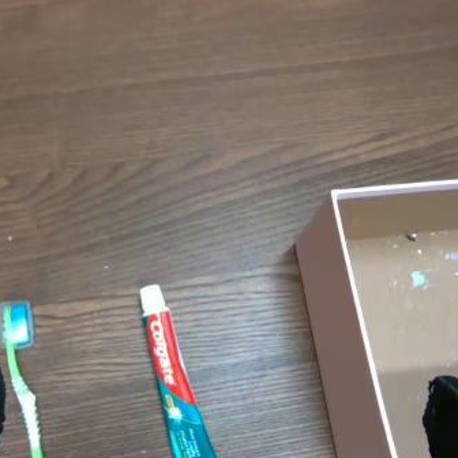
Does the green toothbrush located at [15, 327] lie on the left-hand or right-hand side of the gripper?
left
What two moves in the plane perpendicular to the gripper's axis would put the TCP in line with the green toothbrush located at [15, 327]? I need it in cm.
15.0 centimetres left / 14.0 centimetres down
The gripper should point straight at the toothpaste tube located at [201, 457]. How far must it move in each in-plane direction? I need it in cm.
0.8 centimetres left / 20.5 centimetres down
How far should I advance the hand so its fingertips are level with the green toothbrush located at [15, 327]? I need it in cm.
19.9 centimetres
